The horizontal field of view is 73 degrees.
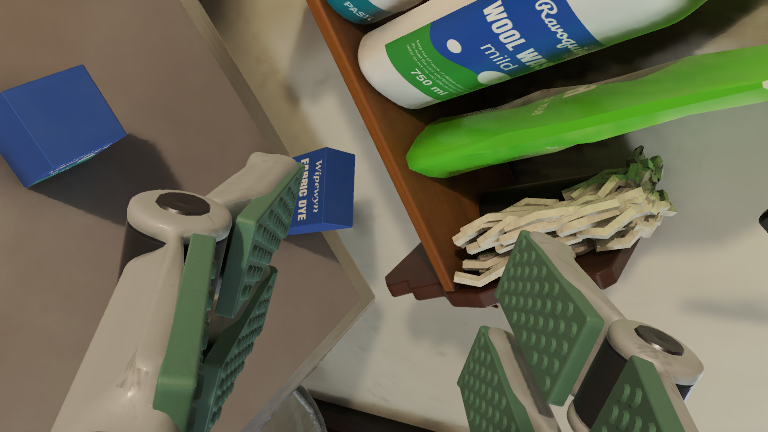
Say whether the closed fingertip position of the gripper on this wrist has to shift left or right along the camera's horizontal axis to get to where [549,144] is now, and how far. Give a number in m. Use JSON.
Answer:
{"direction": "right", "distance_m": 0.111}

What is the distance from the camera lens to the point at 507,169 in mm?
535

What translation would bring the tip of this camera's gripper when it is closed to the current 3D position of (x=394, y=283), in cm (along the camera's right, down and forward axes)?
(1.0, 4.6, 40.4)

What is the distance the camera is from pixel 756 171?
40.4 cm

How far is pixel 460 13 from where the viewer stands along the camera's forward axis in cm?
32.8

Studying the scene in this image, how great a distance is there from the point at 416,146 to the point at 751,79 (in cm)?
23.2

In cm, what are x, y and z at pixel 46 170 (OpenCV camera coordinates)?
(-25.1, -3.4, 38.7)

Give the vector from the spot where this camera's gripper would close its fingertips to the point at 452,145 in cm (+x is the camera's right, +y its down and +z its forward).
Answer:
(5.2, -7.7, 27.6)

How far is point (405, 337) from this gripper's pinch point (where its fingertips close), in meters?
0.725

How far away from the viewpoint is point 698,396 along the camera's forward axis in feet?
1.790

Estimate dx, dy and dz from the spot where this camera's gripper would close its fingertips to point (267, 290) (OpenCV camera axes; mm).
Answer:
(-30, -4, 5)

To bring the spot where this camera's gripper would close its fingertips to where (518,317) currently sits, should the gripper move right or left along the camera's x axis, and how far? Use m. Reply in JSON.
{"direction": "right", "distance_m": 0.031}

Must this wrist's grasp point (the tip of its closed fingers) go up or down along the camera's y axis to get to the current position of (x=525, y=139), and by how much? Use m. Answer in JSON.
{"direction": "up", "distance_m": 0.074}

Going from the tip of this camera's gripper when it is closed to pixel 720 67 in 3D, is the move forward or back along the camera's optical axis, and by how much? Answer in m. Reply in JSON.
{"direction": "forward", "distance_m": 0.172}

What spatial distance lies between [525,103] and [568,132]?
8.1cm

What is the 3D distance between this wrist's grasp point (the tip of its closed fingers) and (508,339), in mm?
37

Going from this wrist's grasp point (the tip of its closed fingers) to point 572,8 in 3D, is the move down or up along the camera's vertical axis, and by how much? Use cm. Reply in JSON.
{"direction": "up", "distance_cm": 13.9}

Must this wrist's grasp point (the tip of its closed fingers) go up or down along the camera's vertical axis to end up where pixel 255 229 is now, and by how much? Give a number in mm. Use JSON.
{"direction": "up", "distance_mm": 20}

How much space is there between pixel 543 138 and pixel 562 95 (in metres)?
0.049

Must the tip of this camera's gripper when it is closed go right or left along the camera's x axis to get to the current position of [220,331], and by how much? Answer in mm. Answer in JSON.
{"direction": "left", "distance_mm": 34}
